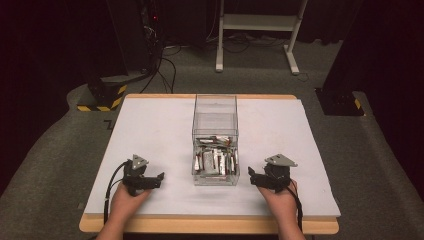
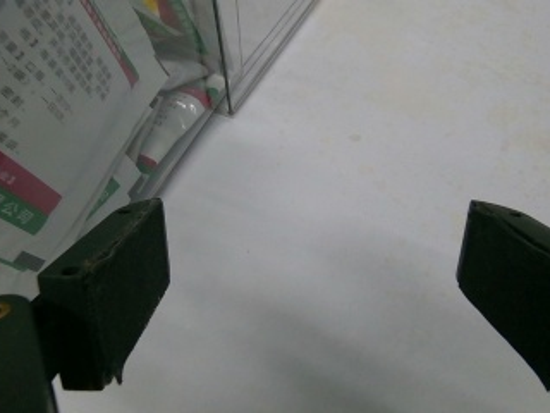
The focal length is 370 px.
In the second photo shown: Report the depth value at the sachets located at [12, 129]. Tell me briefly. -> 3.7 inches or so.
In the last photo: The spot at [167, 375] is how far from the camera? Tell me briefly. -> I'd estimate 5.1 inches.
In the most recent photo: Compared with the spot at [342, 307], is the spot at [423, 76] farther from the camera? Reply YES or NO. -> YES
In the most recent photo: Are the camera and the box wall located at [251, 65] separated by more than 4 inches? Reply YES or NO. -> YES
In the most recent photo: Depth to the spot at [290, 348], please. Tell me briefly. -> Roughly 5.3 inches from the viewpoint.
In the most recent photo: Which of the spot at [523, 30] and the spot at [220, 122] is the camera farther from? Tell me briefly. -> Farther: the spot at [523, 30]
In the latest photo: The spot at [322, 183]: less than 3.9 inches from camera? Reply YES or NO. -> NO
